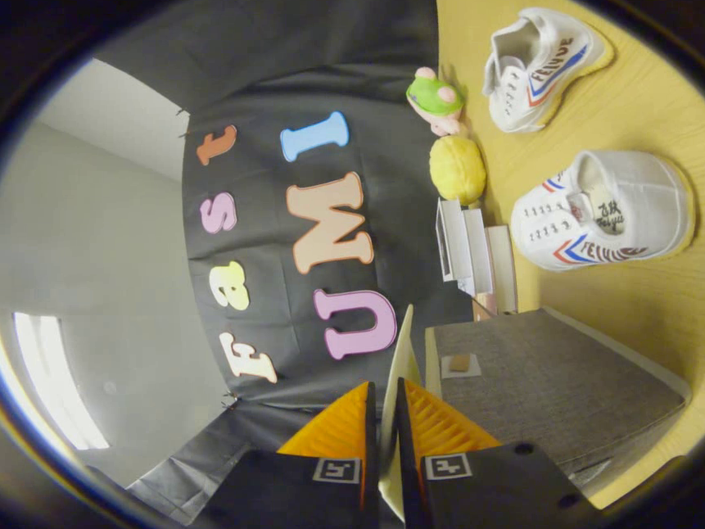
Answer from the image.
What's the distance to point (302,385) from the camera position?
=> About 979mm
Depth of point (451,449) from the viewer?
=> About 66mm
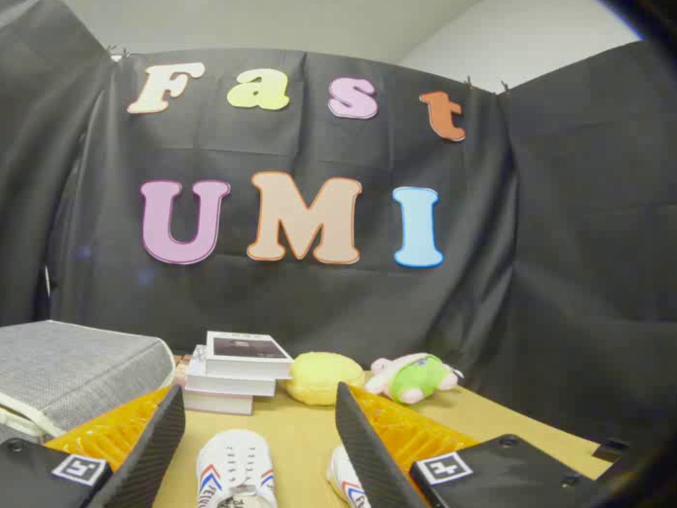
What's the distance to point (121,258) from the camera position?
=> About 812mm
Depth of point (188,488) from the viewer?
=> About 243mm
